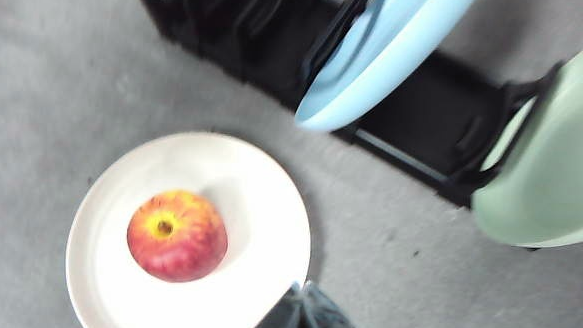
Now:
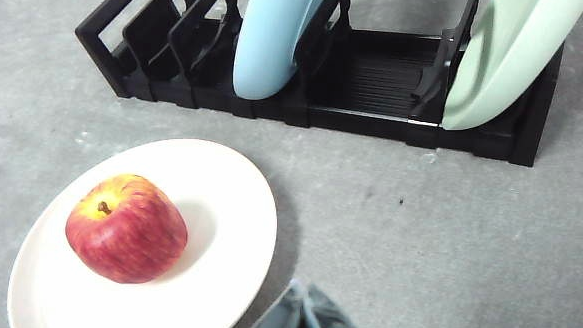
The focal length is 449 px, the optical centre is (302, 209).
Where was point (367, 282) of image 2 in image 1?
[371, 321]
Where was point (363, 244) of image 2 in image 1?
[375, 285]
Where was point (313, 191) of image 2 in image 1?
[342, 219]
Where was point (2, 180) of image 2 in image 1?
[40, 113]
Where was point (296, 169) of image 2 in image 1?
[331, 190]
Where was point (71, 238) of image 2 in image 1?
[134, 251]
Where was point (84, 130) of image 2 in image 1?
[126, 74]
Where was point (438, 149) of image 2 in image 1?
[462, 208]
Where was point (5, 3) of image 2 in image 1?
out of view
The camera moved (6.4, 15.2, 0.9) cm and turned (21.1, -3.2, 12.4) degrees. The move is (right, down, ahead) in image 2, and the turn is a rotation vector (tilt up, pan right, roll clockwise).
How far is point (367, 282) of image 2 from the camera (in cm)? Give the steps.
Same point in image 1: (371, 321)
Lens distortion: small
Without the rotation = (371, 321) rotated by (-21.1, 3.2, -12.4) degrees = (459, 500)
Disparity in y = 500 - 282 = 218 px
Pixels from centre = 500 - 209 = 291 px
Depth = (focal length * move down - pixels from centre * move ahead) / disparity = (449 * 15.2 - 291 * 0.9) / 218 = (6824.8 - 261.9) / 218 = 6562.9 / 218 = 30.1 cm
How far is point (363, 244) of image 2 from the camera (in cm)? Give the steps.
Same point in image 1: (375, 285)
Lens distortion: small
Without the rotation = (375, 285) rotated by (-21.1, 3.2, -12.4) degrees = (450, 452)
Disparity in y = 452 - 244 = 208 px
Pixels from centre = 452 - 209 = 243 px
Depth = (focal length * move down - pixels from centre * move ahead) / disparity = (449 * 15.2 - 243 * 0.9) / 208 = (6824.8 - 218.7) / 208 = 6606.1 / 208 = 31.8 cm
